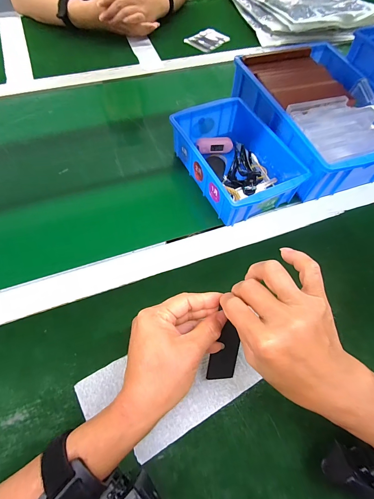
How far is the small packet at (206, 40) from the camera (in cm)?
65.1
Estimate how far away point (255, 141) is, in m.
0.388
